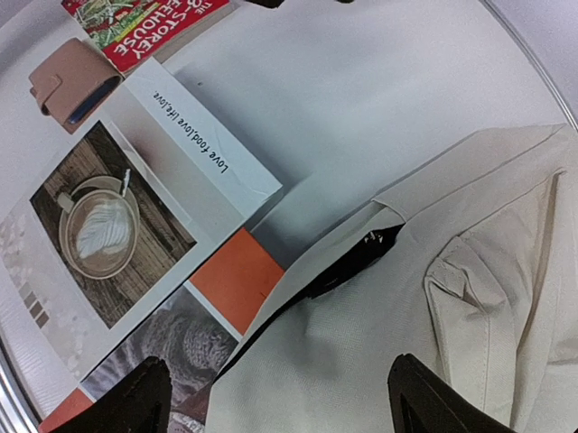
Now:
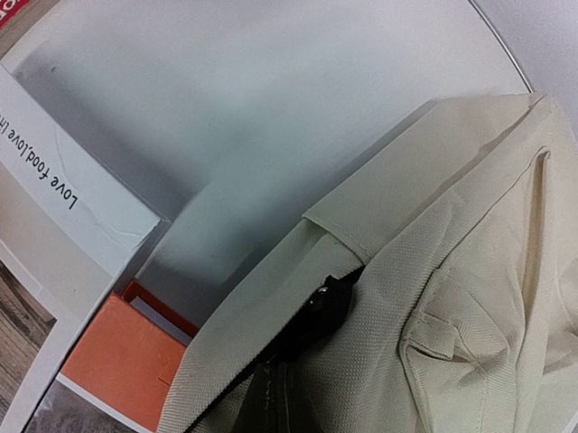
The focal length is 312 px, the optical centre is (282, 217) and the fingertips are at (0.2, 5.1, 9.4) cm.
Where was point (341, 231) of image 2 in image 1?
[395, 204]
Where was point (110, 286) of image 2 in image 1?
[242, 223]
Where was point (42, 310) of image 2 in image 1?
[187, 235]
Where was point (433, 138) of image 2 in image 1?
[466, 156]
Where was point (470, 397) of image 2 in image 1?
[476, 332]
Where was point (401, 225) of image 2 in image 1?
[432, 202]
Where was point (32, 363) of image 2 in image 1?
[166, 272]
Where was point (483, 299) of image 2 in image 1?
[491, 265]
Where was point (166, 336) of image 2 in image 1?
[274, 262]
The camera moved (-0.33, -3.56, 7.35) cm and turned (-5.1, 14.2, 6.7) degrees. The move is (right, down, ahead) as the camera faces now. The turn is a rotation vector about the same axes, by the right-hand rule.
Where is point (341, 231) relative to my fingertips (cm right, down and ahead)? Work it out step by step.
Same point in image 1: (395, 204)
Lens distortion: small
With the camera's turn undone = (395, 204) rotated by (5.1, -14.2, -6.7) degrees = (310, 169)
Shift in y = 169 - 231 = -62 px
Pixels from centre = 169 - 217 = -48 px
Depth = (focal length × move down - pixels from centre × move ahead) / shift = (312 × (-3.56) - (-48) × 7.35) / (-62) = (-1110.72 - (-352.8)) / (-62) = -757.92 / (-62) = 12.2 cm
Right of the camera = (x - centre x) × depth / focal length = (341 - 282) × 12.2 / 312 = 2.3 cm
Down from the camera = (y - centre y) × depth / focal length = (231 - 217) × 12.2 / 312 = 0.5 cm
Offset = (right, down, depth) - fingertips = (2.3, 0.5, 12.2) - (0.2, 5.1, 9.4) = (2.1, -4.6, 2.8) cm
Between the fingers? no
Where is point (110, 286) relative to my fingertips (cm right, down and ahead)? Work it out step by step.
Same point in image 1: (242, 223)
Lens distortion: too large to triangulate
Estimated depth ≈ 11.3 cm
Right of the camera ≈ -7.1 cm
Down from the camera ≈ 2.9 cm
Offset = (right, down, depth) - fingertips = (-7.1, 2.9, 11.3) - (0.2, 5.1, 9.4) = (-7.3, -2.2, 1.9) cm
Between the fingers? no
